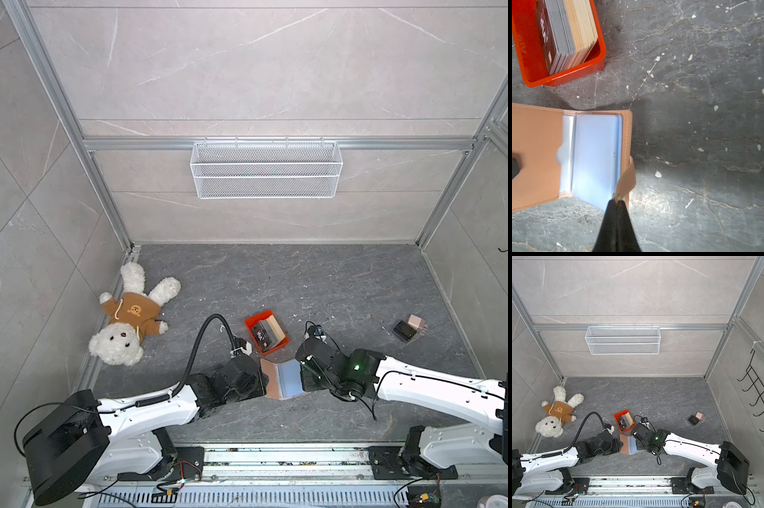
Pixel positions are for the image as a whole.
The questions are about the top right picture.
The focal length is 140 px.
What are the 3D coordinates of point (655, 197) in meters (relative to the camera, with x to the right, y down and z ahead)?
(0.019, 0.081, 0.175)

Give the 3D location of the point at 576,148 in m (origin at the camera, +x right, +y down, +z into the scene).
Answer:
(-0.076, 0.026, 0.162)

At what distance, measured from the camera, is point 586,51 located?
5.67 inches

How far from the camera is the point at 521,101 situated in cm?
17.7

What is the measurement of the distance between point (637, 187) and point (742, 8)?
22.5 centimetres

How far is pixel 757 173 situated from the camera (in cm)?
17.5

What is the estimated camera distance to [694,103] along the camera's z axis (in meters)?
0.177

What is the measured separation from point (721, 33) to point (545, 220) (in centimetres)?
31.0

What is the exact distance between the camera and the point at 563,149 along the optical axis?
0.162 m

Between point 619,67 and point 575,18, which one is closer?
point 575,18

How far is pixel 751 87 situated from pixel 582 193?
220 mm

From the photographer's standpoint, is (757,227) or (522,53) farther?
(757,227)

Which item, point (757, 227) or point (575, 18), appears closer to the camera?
point (575, 18)

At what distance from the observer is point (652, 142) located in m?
0.176

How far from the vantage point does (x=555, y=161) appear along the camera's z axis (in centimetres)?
15.6

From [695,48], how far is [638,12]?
0.081m

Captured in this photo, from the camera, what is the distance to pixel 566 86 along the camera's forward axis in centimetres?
17.7

